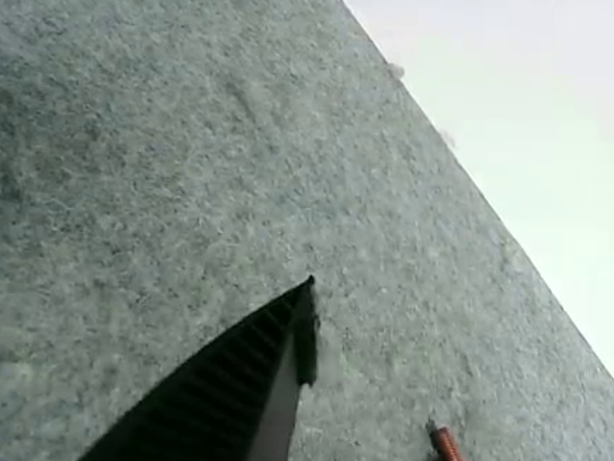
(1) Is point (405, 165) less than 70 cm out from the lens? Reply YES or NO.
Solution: YES
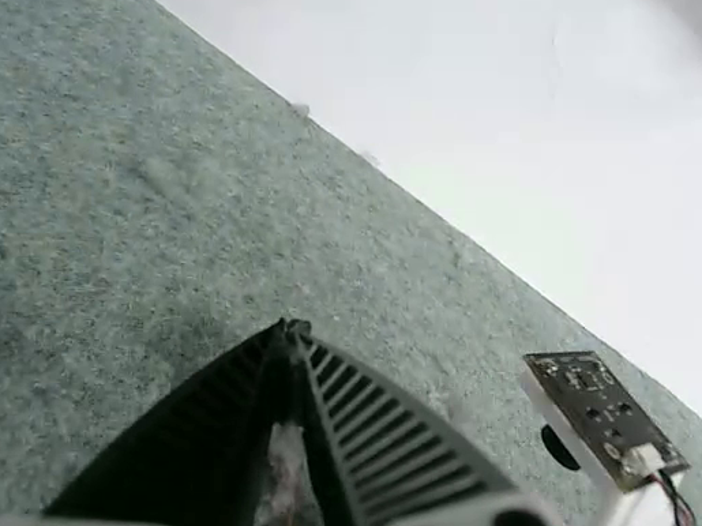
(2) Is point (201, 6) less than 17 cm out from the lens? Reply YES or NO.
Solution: NO
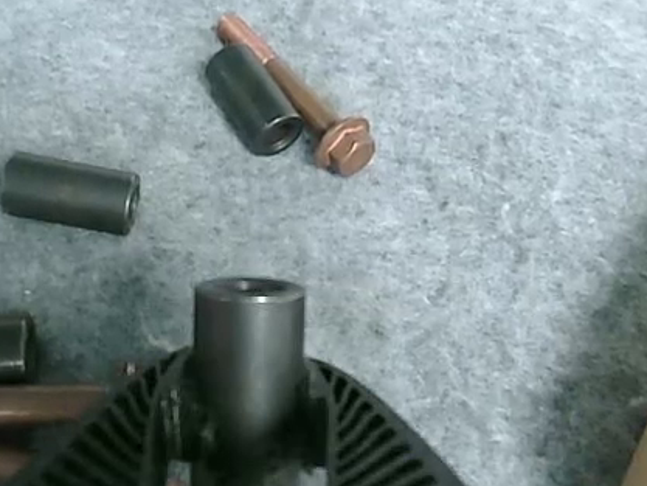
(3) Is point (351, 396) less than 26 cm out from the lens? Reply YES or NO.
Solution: YES
